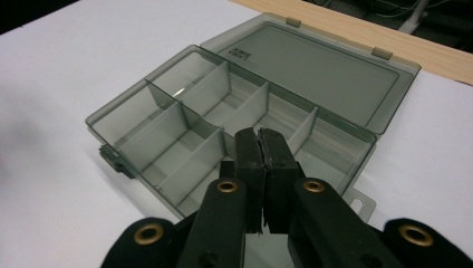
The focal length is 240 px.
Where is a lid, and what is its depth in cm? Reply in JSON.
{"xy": [350, 76], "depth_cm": 25.9}
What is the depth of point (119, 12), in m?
0.387
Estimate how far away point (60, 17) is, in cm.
39.0
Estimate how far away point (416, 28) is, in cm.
135.5
